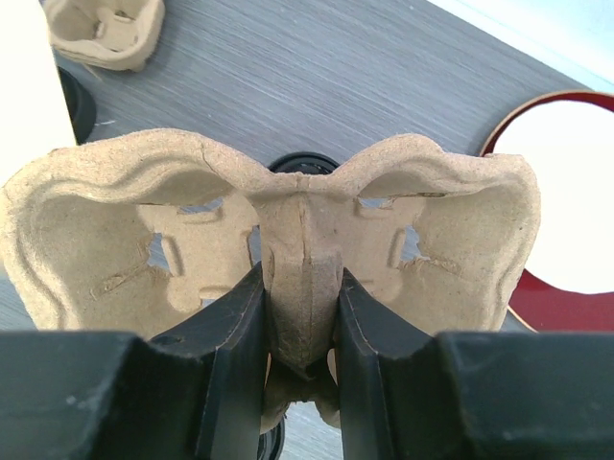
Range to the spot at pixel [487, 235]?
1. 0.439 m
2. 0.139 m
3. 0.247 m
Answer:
2
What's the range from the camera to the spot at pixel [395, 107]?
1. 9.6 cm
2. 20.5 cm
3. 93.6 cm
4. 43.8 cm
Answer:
4
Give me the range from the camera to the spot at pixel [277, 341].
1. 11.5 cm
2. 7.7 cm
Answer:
1
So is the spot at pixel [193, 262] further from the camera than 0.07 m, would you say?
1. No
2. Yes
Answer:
2
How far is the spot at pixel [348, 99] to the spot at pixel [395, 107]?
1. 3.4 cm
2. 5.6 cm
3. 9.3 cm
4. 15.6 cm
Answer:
2
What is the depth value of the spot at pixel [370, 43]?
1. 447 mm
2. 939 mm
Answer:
1
